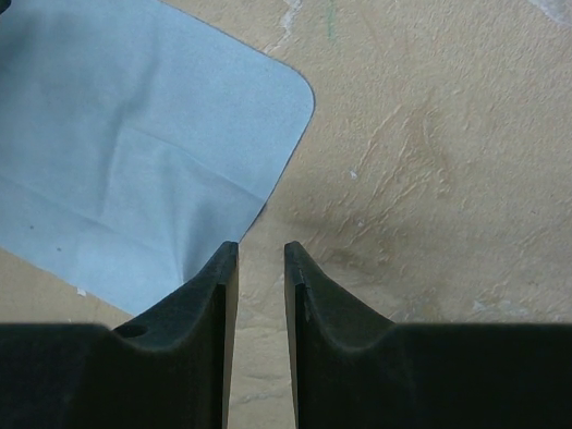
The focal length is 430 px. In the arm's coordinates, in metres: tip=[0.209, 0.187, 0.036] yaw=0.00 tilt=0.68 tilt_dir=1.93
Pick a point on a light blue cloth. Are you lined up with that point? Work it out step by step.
Light blue cloth: pixel (142, 134)
Where the gripper would land if lowered vertically: (279, 228)
Gap right in the image ≈ -0.057 m
Gap up in the image ≈ 0.037 m
Image right, in the arm's axes = (cos(yaw), sin(yaw)) = (cos(0.00), sin(0.00)) = (1.000, 0.000)
Image up, in the arm's axes = (-sin(yaw), cos(yaw)) = (0.000, 1.000)
Move = gap right × image right + gap up × image up = -0.057 × (1.000, 0.000) + 0.037 × (0.000, 1.000) = (-0.057, 0.037) m
Target = tip + move = (0.209, 0.187) + (-0.057, 0.037) = (0.152, 0.224) m
Distance to move = √((-0.057)² + 0.037²) = 0.068 m
Lined up (within 0.02 m)? 0.068 ≥ 0.02, so no
